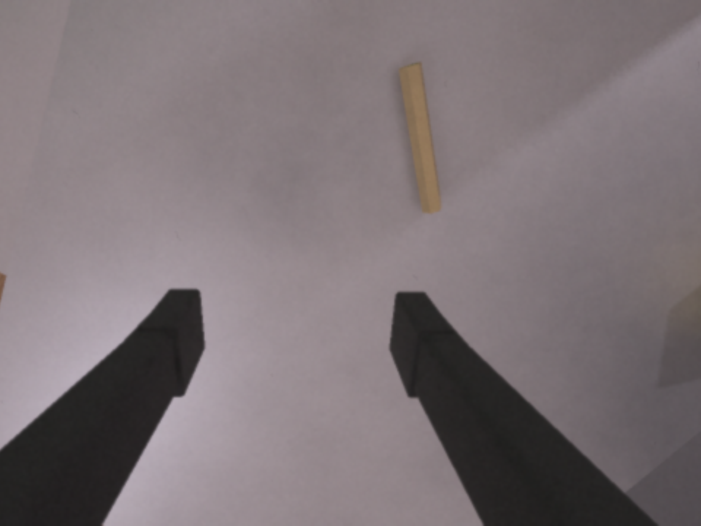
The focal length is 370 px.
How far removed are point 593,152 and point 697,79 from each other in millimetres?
51

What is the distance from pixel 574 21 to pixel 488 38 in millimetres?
37

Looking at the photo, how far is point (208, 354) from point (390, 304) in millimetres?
109

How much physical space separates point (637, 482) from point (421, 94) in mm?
345

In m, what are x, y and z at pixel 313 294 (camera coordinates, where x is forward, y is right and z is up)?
(0.202, -0.021, -0.017)

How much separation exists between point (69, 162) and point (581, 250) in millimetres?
263

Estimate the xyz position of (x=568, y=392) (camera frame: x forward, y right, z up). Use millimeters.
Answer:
(261, 142, -85)

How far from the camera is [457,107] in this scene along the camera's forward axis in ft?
0.573

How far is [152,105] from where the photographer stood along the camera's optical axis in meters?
0.152

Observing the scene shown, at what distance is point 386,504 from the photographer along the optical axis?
0.934 ft

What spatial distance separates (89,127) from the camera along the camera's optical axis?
0.497 ft

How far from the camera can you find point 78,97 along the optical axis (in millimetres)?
146

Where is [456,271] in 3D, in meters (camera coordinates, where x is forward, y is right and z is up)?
(0.210, 0.057, -0.005)

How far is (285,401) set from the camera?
0.230 meters

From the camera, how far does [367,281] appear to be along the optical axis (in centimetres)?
20.4

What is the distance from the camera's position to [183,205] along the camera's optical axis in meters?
0.171

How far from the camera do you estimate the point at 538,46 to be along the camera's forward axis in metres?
0.170
